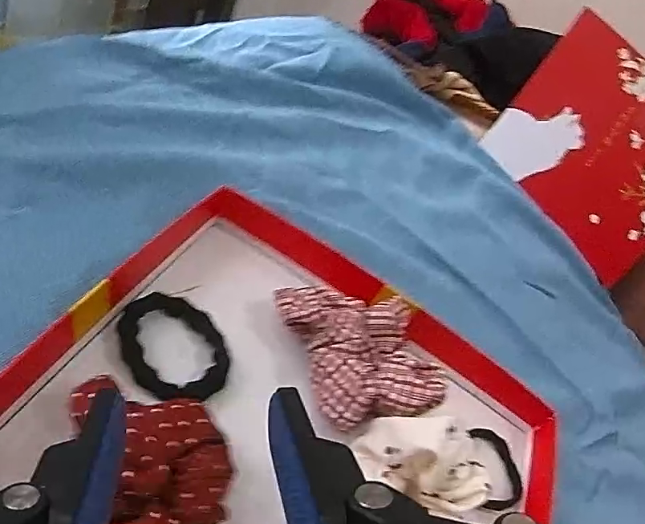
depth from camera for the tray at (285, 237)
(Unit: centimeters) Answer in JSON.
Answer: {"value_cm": 29.3}
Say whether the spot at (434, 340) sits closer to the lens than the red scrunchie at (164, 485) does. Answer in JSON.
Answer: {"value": false}
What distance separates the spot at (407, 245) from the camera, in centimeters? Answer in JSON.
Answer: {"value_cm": 38.5}
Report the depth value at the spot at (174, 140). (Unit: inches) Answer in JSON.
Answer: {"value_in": 13.1}
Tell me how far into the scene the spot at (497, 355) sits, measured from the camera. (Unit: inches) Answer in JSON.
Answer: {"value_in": 13.7}
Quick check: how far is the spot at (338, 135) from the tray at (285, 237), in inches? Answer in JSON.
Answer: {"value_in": 7.7}
